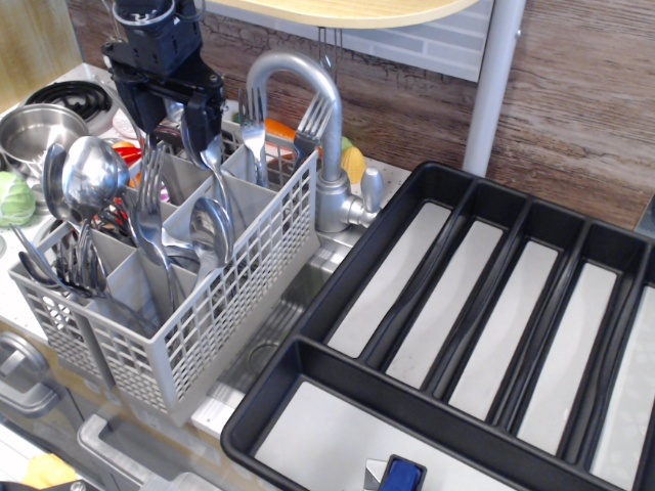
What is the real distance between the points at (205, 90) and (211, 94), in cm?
0.6
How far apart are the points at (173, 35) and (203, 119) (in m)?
0.061
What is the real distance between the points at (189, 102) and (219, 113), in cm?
2.2
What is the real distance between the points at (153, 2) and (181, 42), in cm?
4.4
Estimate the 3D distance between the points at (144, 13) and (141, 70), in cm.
5.0
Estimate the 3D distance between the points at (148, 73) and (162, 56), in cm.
2.3
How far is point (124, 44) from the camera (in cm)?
46.3
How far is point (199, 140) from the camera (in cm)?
47.3
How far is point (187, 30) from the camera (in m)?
0.440
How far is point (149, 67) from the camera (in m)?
0.438
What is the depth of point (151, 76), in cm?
44.1
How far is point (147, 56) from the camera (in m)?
0.431
